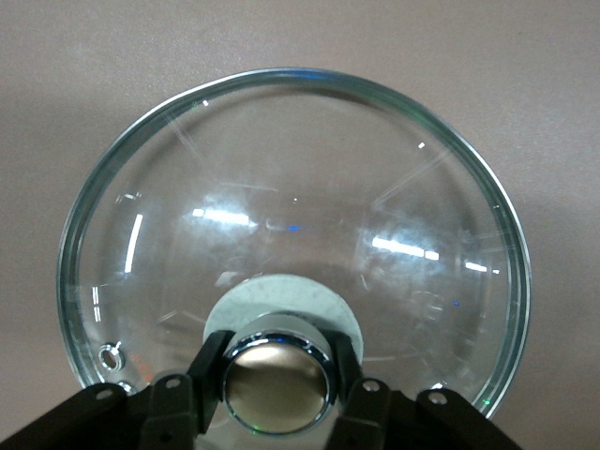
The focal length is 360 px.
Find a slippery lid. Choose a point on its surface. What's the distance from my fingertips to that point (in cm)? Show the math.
Where the fingertips would meet: pixel (280, 366), depth ≈ 16.4 cm
Slippery lid: pixel (311, 173), depth ≈ 19.6 cm
Ahead = object depth - fingertip depth = 19.6 - 16.4 = 3.2 cm
Right of the fingertips ≈ 1.5 cm
Down from the fingertips ≈ -9.2 cm
Distance = sqrt(ahead^2 + right^2 + down^2) = sqrt(3.2^2 + 1.5^2 + (-9.2)^2) = 9.9 cm
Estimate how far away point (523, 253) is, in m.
0.197
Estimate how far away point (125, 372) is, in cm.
21.9
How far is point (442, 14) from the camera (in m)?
0.175
